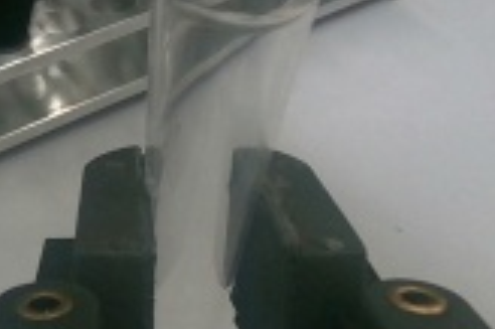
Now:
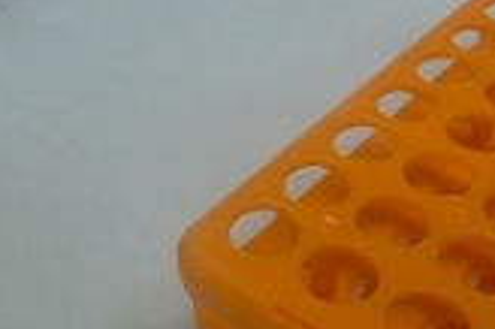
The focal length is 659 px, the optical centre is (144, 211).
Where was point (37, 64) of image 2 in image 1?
[410, 166]
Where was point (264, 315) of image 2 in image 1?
out of view
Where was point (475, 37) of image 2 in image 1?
out of view
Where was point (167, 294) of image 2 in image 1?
out of view
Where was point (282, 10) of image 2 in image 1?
out of view
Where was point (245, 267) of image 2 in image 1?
out of view
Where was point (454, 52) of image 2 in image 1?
out of view
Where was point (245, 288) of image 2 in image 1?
out of view
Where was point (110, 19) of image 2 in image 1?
out of view
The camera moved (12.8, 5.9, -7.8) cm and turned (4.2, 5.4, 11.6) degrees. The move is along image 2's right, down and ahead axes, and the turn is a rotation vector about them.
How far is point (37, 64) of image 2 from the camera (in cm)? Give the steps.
Match in image 1: (410, 166)
Lens distortion: small
Without the rotation = (410, 166) rotated by (-4.2, -5.4, -11.6) degrees = (330, 170)
Disparity in x = 330 − 37 = 293 px
Pixels from centre = 330 − 144 = 186 px
Depth = (focal length × move right − pixels from centre × move ahead) ÷ disparity = (659 × 12.8 − 186 × (-7.8)) ÷ 293 = (8435.2 − (-1450.8)) ÷ 293 = 9886 ÷ 293 = 33.7 cm
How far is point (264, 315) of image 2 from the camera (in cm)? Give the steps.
Match in image 1: out of view, so can't triangulate
Estimated depth ≈ 15.0 cm
